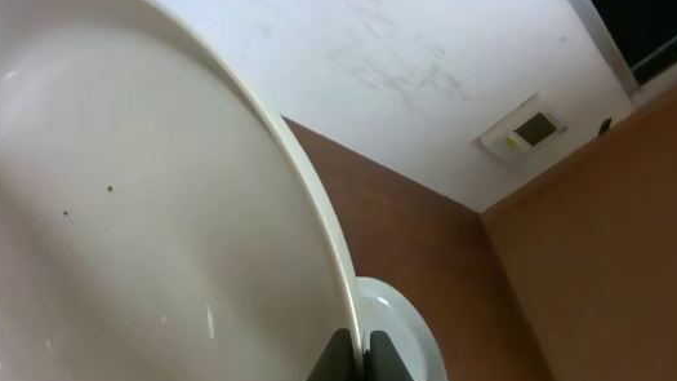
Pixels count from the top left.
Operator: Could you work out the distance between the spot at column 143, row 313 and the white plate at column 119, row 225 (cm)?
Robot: That's roughly 2.9 cm.
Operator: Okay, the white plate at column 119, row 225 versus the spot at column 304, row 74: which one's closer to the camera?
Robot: The nearer one is the white plate at column 119, row 225.
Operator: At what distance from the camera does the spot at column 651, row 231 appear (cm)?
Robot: I'd estimate 68.4 cm.
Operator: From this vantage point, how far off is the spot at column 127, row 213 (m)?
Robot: About 0.125 m from the camera.
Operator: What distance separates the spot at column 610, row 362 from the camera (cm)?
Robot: Approximately 67.3 cm.
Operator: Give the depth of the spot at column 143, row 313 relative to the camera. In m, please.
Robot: 0.132 m or so.
